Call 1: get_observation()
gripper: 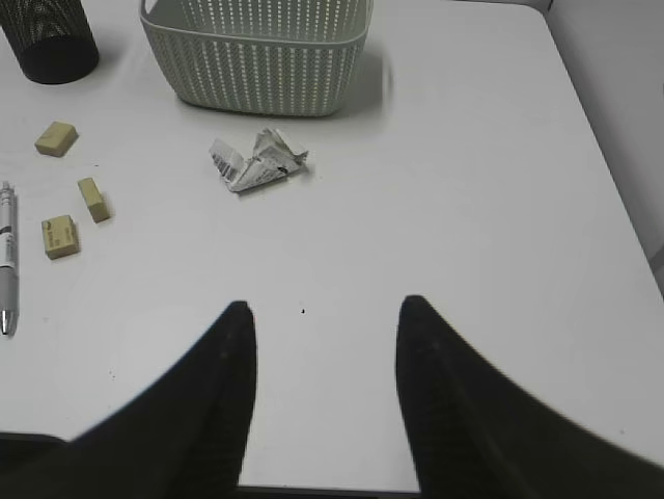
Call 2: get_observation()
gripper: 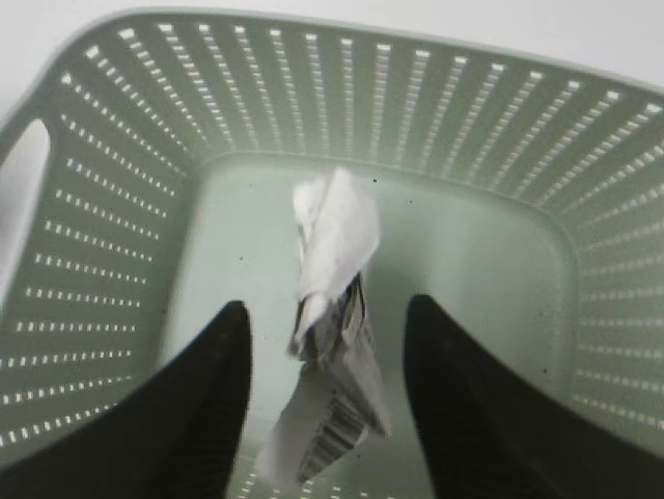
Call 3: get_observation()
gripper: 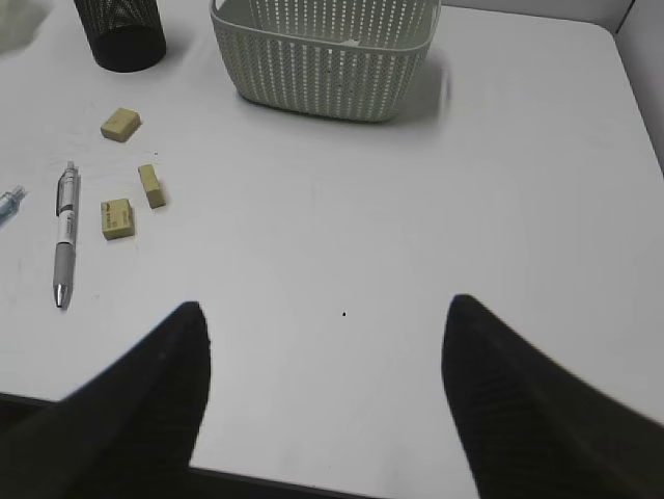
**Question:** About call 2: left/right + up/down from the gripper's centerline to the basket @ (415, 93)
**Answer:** Right: 29 mm / up: 45 mm.

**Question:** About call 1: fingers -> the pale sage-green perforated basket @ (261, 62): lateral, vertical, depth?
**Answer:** Left: 52 mm / up: 21 mm / forward: 366 mm.

